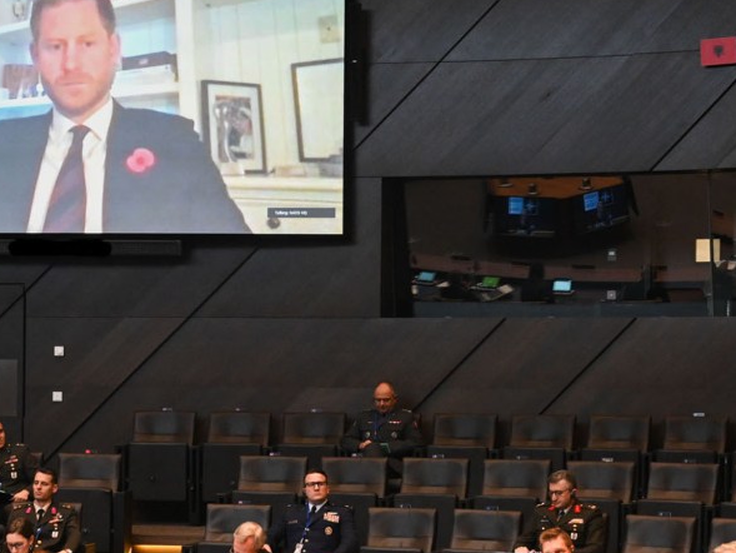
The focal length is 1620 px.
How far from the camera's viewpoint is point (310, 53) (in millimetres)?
12051

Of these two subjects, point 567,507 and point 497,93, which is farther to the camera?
point 497,93

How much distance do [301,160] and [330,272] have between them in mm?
862

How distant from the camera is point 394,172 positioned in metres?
12.1

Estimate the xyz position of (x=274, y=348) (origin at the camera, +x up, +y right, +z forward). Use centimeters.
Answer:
(-54, -71, 1222)

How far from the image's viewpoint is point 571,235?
12.0 m

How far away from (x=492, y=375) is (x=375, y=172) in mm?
1755

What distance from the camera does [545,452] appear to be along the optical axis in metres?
10.6

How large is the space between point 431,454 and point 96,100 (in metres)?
3.79

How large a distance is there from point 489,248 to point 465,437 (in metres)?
1.65

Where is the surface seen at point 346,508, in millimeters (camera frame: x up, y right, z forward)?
(-1304, -119, 9101)

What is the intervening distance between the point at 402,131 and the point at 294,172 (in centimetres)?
87

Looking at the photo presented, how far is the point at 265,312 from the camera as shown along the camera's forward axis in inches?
482

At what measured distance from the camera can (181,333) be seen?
12312 millimetres

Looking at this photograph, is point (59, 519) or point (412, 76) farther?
point (412, 76)

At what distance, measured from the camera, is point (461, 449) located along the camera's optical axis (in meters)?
10.7

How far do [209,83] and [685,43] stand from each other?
351 cm

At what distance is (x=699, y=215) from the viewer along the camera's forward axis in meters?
11.7

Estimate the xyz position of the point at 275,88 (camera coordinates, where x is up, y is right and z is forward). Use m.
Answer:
(1.40, -0.69, 12.05)

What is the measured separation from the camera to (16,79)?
40.1ft
